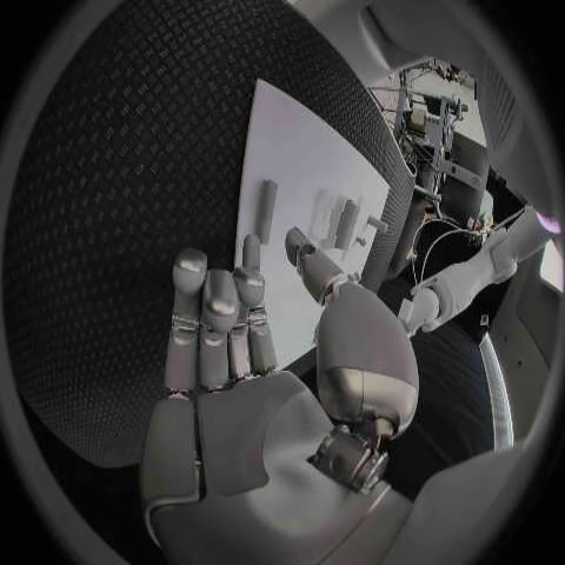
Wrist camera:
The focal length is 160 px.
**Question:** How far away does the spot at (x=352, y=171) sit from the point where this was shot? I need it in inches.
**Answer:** 8.5in or so.

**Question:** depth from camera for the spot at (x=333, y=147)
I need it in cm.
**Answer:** It's about 17.5cm away.

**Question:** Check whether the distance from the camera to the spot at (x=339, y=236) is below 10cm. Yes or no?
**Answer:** no

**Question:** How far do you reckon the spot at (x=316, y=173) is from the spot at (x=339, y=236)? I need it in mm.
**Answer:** Just about 86mm.

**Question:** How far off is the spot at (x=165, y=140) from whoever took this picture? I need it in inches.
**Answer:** Estimated at 3.2in.

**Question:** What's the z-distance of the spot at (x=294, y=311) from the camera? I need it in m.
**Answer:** 0.277m, roughly.

